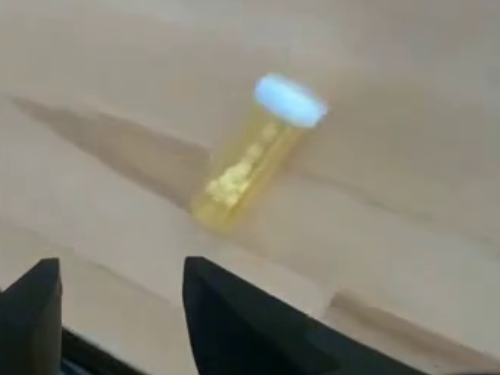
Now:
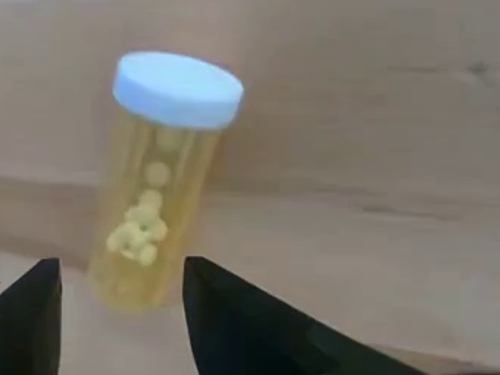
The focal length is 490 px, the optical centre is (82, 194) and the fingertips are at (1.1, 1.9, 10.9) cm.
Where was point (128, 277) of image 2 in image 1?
[212, 211]
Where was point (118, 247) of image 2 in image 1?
[213, 190]
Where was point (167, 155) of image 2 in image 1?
[265, 141]
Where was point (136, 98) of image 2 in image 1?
[266, 97]
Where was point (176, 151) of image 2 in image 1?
[271, 140]
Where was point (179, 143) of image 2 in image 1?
[275, 135]
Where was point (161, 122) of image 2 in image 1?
[275, 114]
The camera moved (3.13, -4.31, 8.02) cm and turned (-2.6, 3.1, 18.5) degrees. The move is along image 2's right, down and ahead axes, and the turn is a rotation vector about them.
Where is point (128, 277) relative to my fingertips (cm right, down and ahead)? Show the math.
Same point in image 1: (212, 211)
Lens distortion: small
With the camera's turn undone = (212, 211) rotated by (2.6, -3.1, -18.5) degrees = (180, 152)
Disparity in y = 152 - 277 = -125 px
Pixels from centre = 152 - 194 = -42 px
Depth = (focal length × move down - pixels from centre × move ahead) / disparity = (490 × (-4.31) - (-42) × 8.02) / (-125) = (-2111.9 - (-336.84)) / (-125) = -1775.06 / (-125) = 14.2 cm
Right of the camera = (x - centre x) × depth / focal length = (128 - 82) × 14.2 / 490 = 1.3 cm
Down from the camera = (y - centre y) × depth / focal length = (277 - 194) × 14.2 / 490 = 2.4 cm
Offset = (right, down, depth) - fingertips = (1.3, 2.4, 14.2) - (1.1, 1.9, 10.9) = (0.2, 0.5, 3.3) cm
Between the fingers? no
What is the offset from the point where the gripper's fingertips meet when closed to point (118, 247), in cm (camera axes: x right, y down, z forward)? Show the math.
Same point in image 1: (213, 190)
Lens distortion: small
With the camera's turn undone = (213, 190) rotated by (2.6, -3.1, -18.5) degrees = (174, 132)
Disparity in y = 132 - 247 = -115 px
Pixels from centre = 132 - 194 = -62 px
Depth = (focal length × move down - pixels from centre × move ahead) / disparity = (490 × (-4.31) - (-62) × 8.02) / (-115) = (-2111.9 - (-497.24)) / (-115) = -1614.66 / (-115) = 14.0 cm
Right of the camera = (x - centre x) × depth / focal length = (118 - 82) × 14.0 / 490 = 1.0 cm
Down from the camera = (y - centre y) × depth / focal length = (247 - 194) × 14.0 / 490 = 1.5 cm
Offset = (right, down, depth) - fingertips = (1.0, 1.5, 14.0) - (1.1, 1.9, 10.9) = (-0.1, -0.4, 3.1) cm
Between the fingers? no
